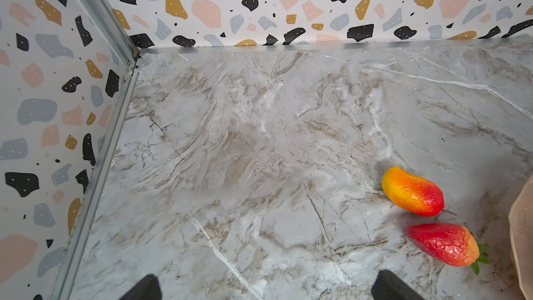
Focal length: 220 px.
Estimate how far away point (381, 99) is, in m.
0.418
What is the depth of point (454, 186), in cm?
34.5
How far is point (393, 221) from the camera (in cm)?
32.5
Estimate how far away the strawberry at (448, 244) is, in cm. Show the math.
Physical size ≈ 4.6 cm
Edge pixels: (440, 260), (458, 225)
Size in the image = √((458 - 440)² + (260 - 225)²) = 39 px
Distance from the camera = focal length × physical size / size in the image = 220 × 4.6 / 39 = 25.9 cm
